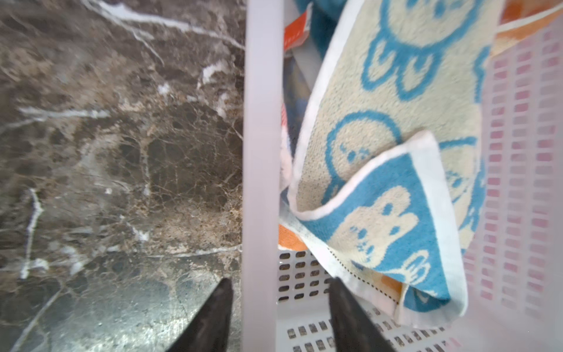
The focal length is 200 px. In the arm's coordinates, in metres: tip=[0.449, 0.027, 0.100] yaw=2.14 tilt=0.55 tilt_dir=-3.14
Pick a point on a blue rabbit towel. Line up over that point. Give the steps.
Blue rabbit towel: at (386, 194)
Going straight down, the gripper lands at: (247, 235)
Gap right in the picture ≈ 0.072 m
Gap up in the picture ≈ 0.039 m
Picture right, in the arm's axes = (cos(yaw), sin(yaw)) = (cos(2.14), sin(2.14)) = (-0.539, 0.842)
Picture up, in the arm's axes = (-sin(yaw), cos(yaw)) = (-0.842, -0.539)
Move = gap right × picture right + gap up × picture up = 0.072 × (-0.539, 0.842) + 0.039 × (-0.842, -0.539) = (-0.072, 0.040) m
Goal = tip + move = (0.449, 0.027) + (-0.072, 0.040) = (0.377, 0.067) m
Distance to move = √((-0.072)² + 0.040²) = 0.082 m
Already lined up (within 0.02 m)? 0.082 ≥ 0.02, so no
